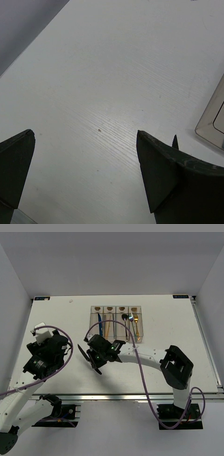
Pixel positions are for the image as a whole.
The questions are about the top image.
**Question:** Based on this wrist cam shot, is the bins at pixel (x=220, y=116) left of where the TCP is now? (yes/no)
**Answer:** No

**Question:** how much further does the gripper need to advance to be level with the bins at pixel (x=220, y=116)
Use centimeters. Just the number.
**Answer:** 16.1

